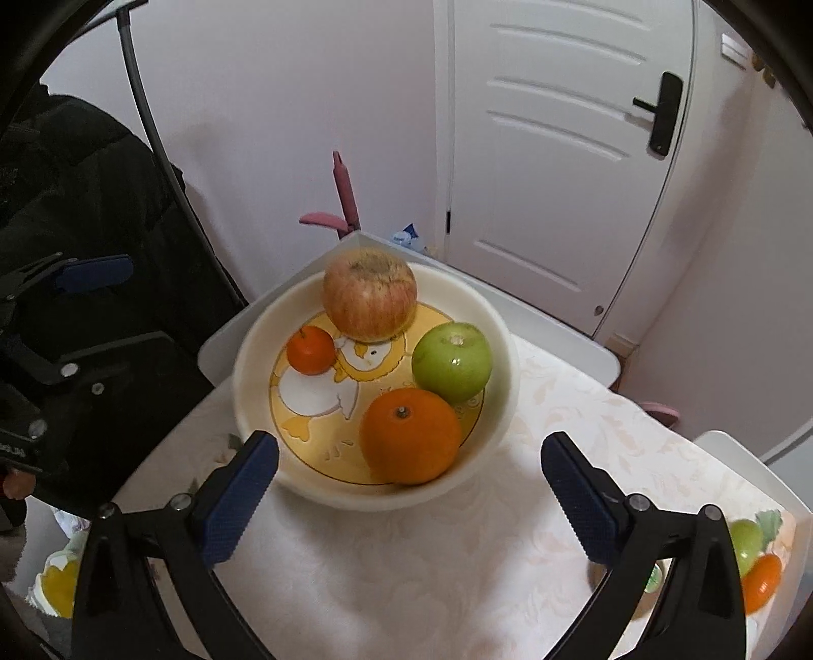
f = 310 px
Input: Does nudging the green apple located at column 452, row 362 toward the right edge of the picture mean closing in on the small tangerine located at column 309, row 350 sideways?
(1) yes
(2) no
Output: (2) no
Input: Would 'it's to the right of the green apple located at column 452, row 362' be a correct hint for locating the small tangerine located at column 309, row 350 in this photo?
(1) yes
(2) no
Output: (2) no
